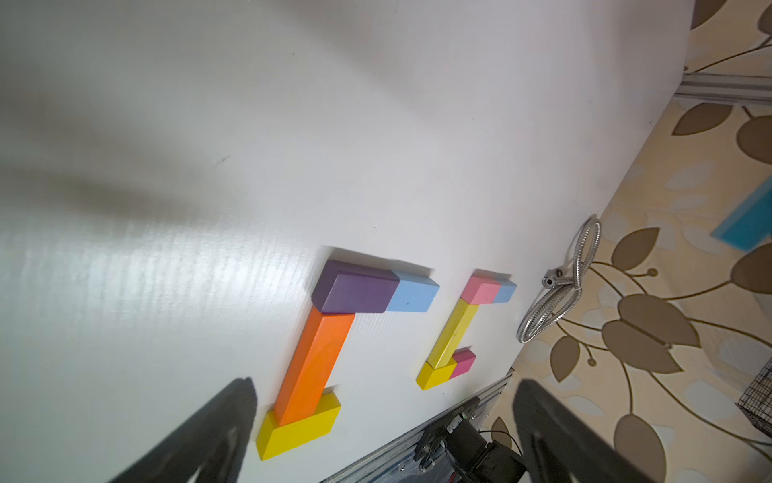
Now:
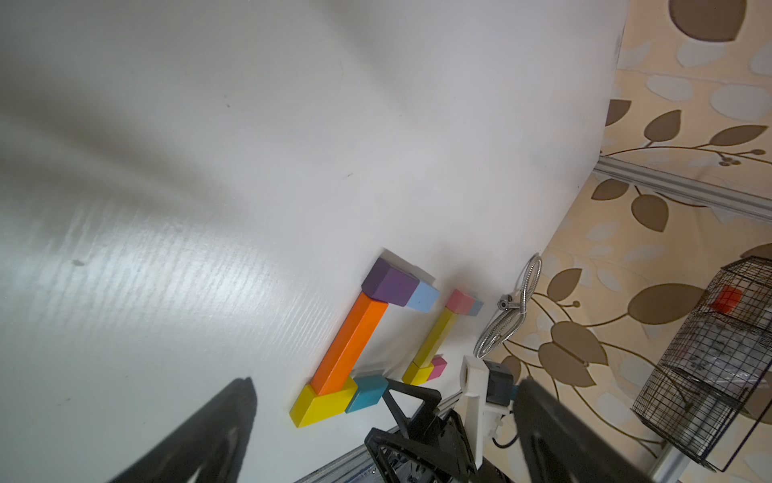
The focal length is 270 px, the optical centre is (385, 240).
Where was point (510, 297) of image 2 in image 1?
[560, 272]
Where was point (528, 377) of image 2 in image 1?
[590, 360]
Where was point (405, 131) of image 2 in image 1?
[310, 77]
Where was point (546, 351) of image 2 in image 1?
[612, 331]
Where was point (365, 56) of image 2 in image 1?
out of view
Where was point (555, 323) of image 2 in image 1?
[623, 296]
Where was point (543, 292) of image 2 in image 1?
[606, 261]
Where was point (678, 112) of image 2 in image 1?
out of view
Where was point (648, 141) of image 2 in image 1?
[764, 38]
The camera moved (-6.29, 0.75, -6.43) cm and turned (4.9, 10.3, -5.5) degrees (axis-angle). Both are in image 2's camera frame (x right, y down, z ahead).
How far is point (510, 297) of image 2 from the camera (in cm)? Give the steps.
Same point in image 1: (560, 272)
Lens distortion: small
Corrected for the turn = (560, 272) rotated by (-4.9, -10.3, 5.5) degrees = (495, 305)
Shift in x = 495 − 510 = -15 px
Pixels from centre = 495 − 385 = 110 px
Depth = (focal length × move right − pixels from centre × move ahead) ÷ shift = (270 × (-6.29) − 110 × (-6.43)) ÷ (-15) = (-1698.3 − (-707.3)) ÷ (-15) = -991 ÷ (-15) = 66.1 cm
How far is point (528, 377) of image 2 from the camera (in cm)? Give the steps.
Same point in image 1: (590, 360)
Lens distortion: small, but non-square pixels can throw off triangulation
Depth ≈ 74.5 cm
